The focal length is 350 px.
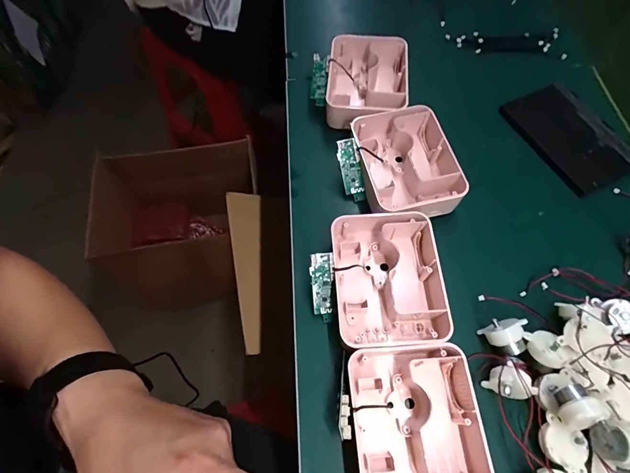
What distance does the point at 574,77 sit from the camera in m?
0.49

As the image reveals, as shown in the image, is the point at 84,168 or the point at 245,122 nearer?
the point at 245,122

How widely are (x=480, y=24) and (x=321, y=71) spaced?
270 mm

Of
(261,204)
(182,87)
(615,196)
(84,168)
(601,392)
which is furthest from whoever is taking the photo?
(84,168)

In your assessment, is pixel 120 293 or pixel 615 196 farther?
pixel 120 293

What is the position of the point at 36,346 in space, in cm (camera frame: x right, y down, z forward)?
(-22.1, 8.7, 27.9)

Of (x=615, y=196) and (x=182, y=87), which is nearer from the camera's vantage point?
(x=615, y=196)

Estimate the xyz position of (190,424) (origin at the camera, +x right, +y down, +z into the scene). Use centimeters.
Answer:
(-8.1, 12.2, 22.8)

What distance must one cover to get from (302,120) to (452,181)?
20.2 centimetres

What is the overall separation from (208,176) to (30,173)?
0.96 meters

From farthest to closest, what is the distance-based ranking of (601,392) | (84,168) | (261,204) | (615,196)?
(84,168) → (261,204) → (615,196) → (601,392)

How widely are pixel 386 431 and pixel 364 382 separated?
4.3 cm

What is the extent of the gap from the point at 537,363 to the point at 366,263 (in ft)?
0.57

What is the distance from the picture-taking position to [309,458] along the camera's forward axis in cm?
30.8

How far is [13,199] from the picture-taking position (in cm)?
150.4

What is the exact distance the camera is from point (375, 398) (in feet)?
1.02

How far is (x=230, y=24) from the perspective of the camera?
0.78 metres

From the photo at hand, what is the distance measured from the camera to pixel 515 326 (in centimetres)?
31.4

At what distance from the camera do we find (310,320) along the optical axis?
1.141ft

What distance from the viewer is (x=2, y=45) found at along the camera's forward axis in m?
1.16

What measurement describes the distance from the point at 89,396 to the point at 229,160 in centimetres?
77.9

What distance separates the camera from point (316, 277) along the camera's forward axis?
0.34 m

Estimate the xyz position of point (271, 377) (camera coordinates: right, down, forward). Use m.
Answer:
(-0.117, 0.375, 0.938)
